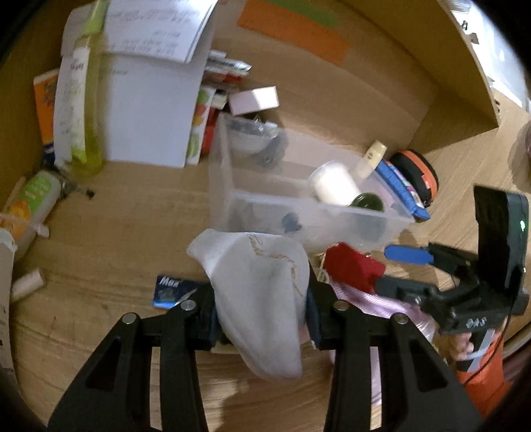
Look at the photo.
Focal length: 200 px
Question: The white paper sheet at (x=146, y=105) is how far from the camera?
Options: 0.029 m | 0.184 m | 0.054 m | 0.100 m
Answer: 0.184 m

